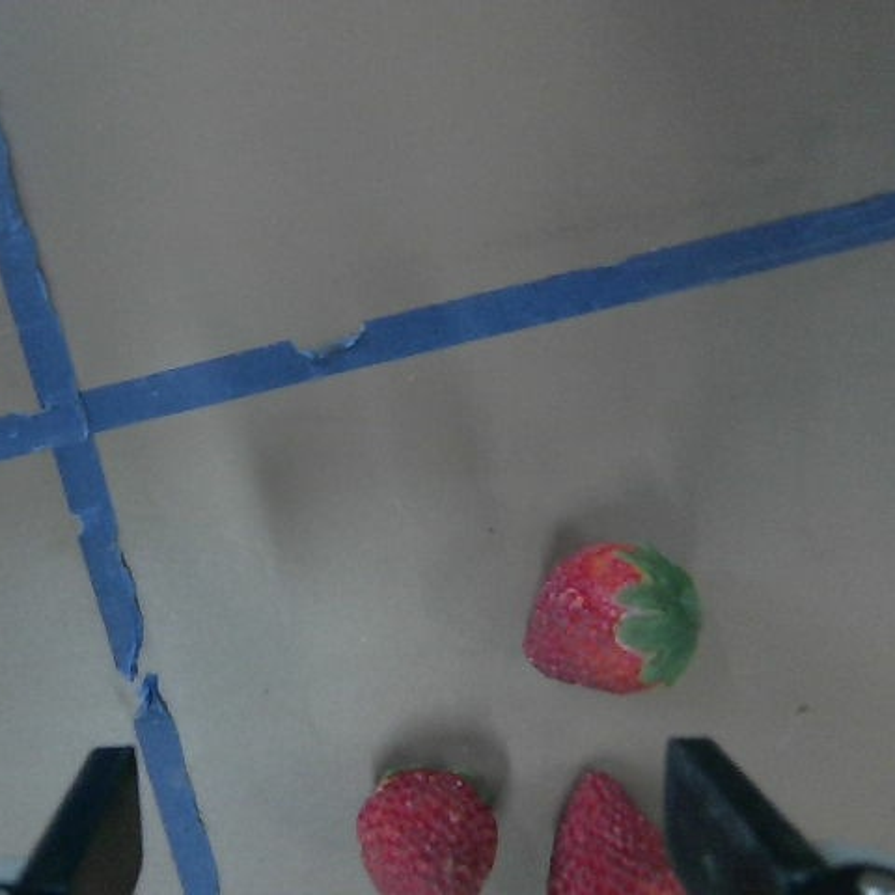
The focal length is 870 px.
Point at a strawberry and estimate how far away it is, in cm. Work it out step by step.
Pixel: (616, 616)
Edges: (537, 598), (695, 634)
Apparent span = sqrt((695 - 537)^2 + (634 - 598)^2) = 162 px
Actual span: about 3.1 cm
Distance = focal length * actual span / apparent span = 870 * 3.1 / 162 = 16.6 cm
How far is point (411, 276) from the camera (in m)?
0.188
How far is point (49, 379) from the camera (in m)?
0.193
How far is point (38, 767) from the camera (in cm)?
20.9
